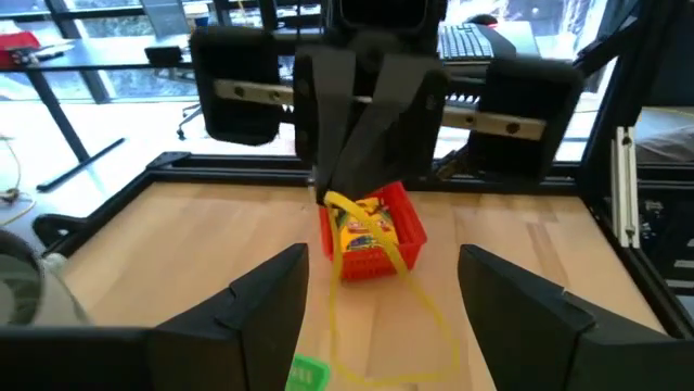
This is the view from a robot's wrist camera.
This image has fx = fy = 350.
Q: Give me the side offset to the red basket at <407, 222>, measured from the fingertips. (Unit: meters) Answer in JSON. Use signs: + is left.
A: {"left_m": -0.058}
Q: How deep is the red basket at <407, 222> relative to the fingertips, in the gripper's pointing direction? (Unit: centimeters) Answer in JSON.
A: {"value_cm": 29.6}
